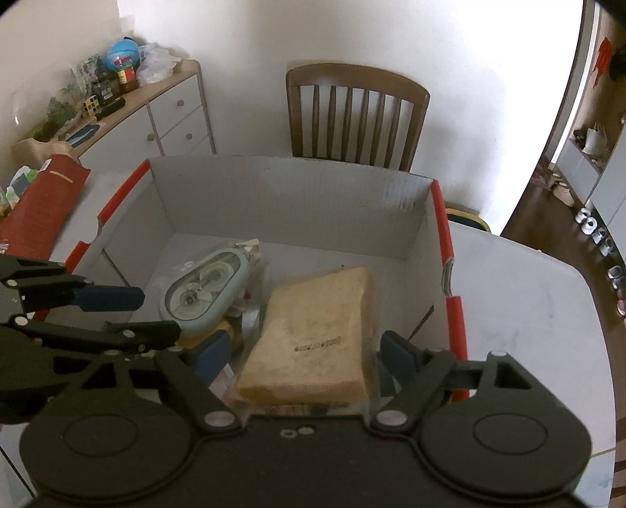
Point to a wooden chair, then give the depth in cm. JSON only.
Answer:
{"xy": [356, 113], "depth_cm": 86.7}

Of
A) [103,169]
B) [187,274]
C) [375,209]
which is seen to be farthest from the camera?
[103,169]

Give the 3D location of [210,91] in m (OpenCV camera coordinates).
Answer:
(-0.359, -0.652, 0.899)

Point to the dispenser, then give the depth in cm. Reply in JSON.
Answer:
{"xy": [204, 297], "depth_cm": 20.0}

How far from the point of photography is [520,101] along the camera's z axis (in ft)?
2.11

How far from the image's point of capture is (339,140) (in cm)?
95.2

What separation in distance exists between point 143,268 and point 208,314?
0.14m

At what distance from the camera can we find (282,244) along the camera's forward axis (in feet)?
1.02

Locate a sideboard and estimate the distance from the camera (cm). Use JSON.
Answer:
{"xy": [172, 117], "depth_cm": 77.7}

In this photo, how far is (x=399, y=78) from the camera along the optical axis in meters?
0.70

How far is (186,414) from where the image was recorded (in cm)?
5.9

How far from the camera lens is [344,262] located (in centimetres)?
29.7

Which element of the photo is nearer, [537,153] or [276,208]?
[276,208]

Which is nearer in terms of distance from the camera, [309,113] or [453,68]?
[453,68]

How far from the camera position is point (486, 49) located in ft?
1.83

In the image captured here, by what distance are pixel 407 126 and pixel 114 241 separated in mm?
870

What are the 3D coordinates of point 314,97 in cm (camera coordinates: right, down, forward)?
(2.3, -55.8, 84.5)

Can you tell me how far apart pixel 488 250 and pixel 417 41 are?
28.61 inches

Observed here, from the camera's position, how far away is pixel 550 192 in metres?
1.70

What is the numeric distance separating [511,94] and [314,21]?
662mm

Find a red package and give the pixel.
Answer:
[43,203]
